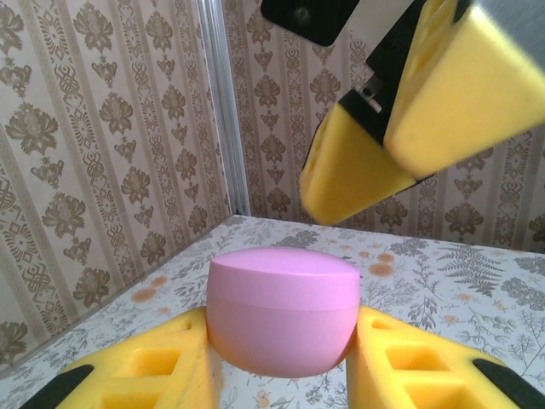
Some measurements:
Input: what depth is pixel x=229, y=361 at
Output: 7 cm
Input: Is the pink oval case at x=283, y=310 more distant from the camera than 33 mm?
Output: yes
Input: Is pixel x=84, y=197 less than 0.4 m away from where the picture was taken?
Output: no
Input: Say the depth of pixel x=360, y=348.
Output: 7 cm
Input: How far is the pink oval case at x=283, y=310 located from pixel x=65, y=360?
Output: 51 cm
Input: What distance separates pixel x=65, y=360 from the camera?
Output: 45 cm
